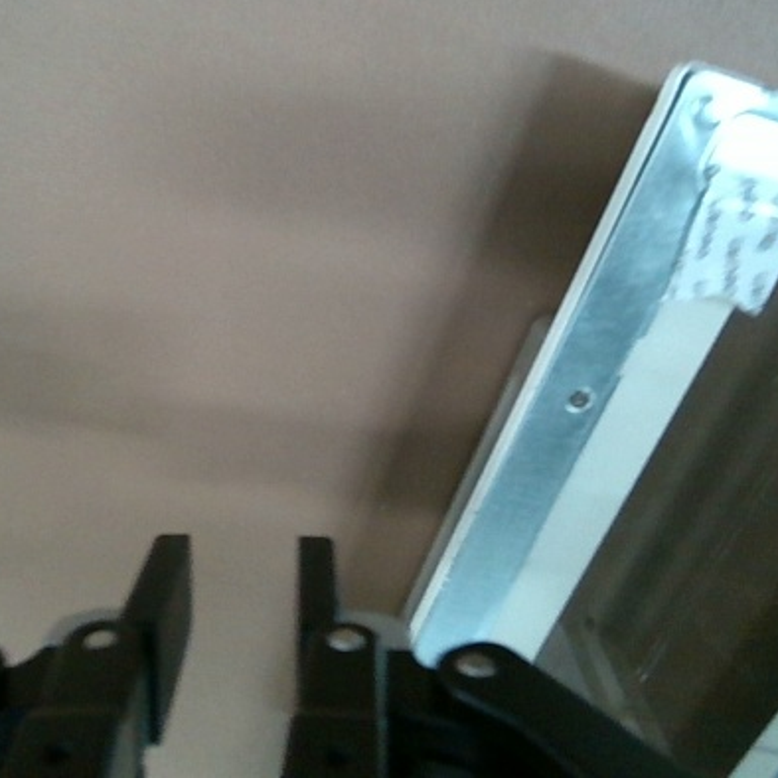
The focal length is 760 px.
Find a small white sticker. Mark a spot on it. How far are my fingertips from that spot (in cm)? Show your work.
Where the fingertips would meet: at (255, 566), depth ≈ 15.5 cm
Small white sticker: at (753, 220), depth ≈ 18.0 cm
Forward = object depth − fingertip depth = 18.0 − 15.5 = 2.5 cm
Right of the fingertips ≈ 11.7 cm
Down from the fingertips ≈ -7.4 cm
Distance = √(forward² + right² + down²) = √(2.5² + 11.7² + (-7.4)²) = 14.1 cm
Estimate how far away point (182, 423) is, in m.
0.239
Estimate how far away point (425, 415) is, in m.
0.244
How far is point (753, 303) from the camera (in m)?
0.191
